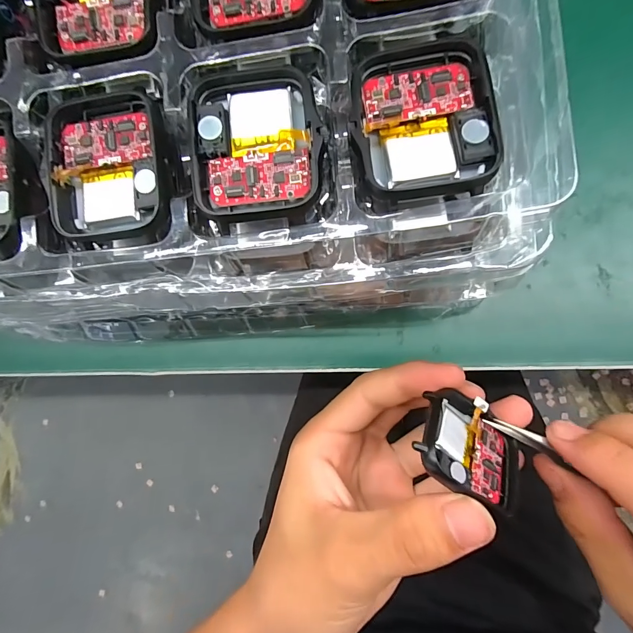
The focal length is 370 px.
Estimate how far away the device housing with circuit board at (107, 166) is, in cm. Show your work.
Opposite edges: (107, 94), (107, 241)
Physical size: about 4.6 cm
Size in the image = 241 - 94 = 147 px
Depth = focal length * physical size / size in the image = 370 * 4.6 / 147 = 11.6 cm
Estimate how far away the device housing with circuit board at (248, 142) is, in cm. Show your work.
Opposite edges: (254, 69), (254, 214)
Physical size: about 4.2 cm
Size in the image = 214 - 69 = 145 px
Depth = focal length * physical size / size in the image = 370 * 4.2 / 145 = 10.7 cm
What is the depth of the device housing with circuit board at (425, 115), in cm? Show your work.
Opposite edges: (425, 44), (425, 200)
Physical size: about 4.4 cm
Size in the image = 200 - 44 = 156 px
Depth = focal length * physical size / size in the image = 370 * 4.4 / 156 = 10.4 cm
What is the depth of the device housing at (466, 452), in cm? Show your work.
Opposite edges: (413, 443), (514, 502)
Physical size: about 4.6 cm
Size in the image = sqrt((514 - 413)^2 + (502 - 443)^2) = 117 px
Depth = focal length * physical size / size in the image = 370 * 4.6 / 117 = 14.5 cm
